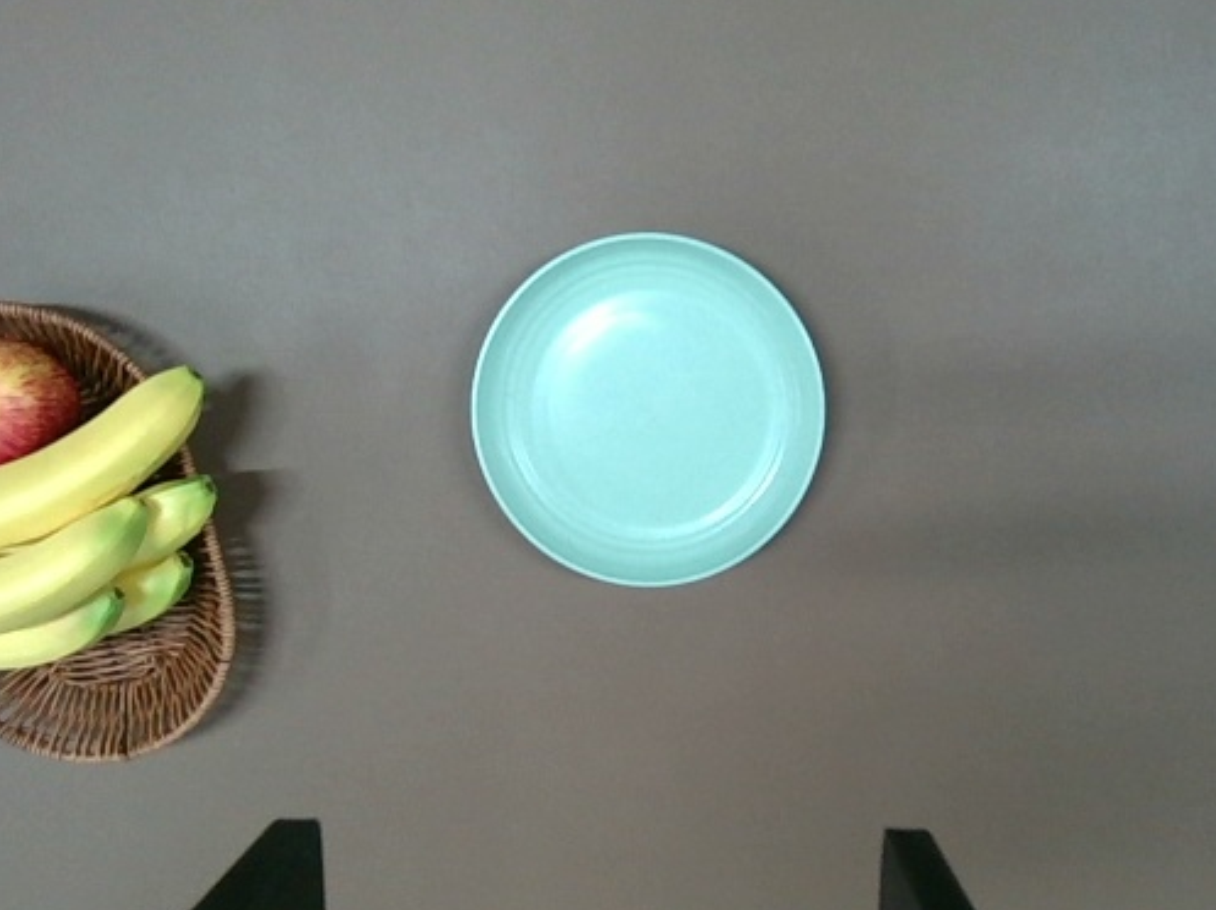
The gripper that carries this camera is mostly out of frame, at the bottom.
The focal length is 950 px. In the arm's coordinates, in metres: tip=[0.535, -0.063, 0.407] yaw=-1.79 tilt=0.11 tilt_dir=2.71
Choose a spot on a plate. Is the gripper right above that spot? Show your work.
Plate: at (647, 390)
Going straight down, the gripper lands at: (661, 493)
Offset right in the image ≈ -0.007 m
Offset up in the image ≈ 0.061 m
Image right, in the arm's axes = (cos(yaw), sin(yaw)) = (cos(-1.79), sin(-1.79)) = (-0.217, -0.976)
Image up, in the arm's axes = (-sin(yaw), cos(yaw)) = (0.976, -0.217)
Move = offset right · image right + offset up · image up = -0.007 · (-0.217, -0.976) + 0.061 · (0.976, -0.217) = (0.061, -0.006) m
Target = tip + move = (0.535, -0.063) + (0.061, -0.006) = (0.596, -0.069) m
Distance to move = √(0.061² + (-0.006)²) = 0.061 m
Lined up (within 0.02 m)? 0.061 ≥ 0.02, so no
